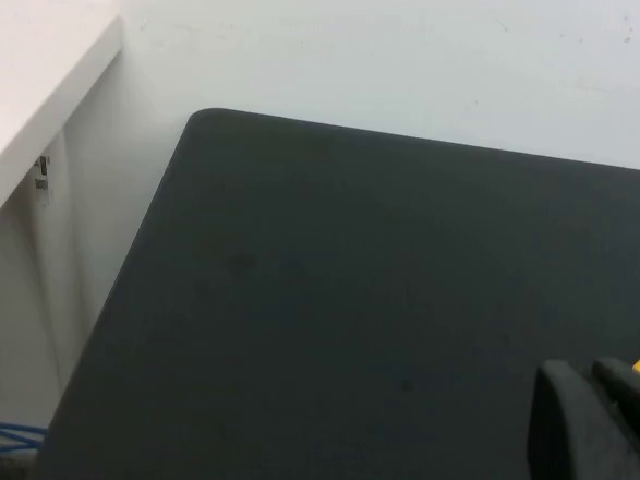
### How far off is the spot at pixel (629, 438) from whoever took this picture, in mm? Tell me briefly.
Estimated at 86 millimeters.

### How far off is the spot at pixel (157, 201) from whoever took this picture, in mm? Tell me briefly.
Estimated at 529 millimeters.

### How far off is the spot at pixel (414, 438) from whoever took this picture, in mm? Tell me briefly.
Estimated at 379 millimeters.

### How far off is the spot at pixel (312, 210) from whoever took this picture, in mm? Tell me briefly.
Estimated at 547 millimeters.

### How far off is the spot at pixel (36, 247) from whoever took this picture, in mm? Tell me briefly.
Estimated at 715 millimeters.

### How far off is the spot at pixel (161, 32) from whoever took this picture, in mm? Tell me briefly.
Estimated at 622 millimeters.

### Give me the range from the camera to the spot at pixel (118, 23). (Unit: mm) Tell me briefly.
It's roughly 614 millimeters from the lens.

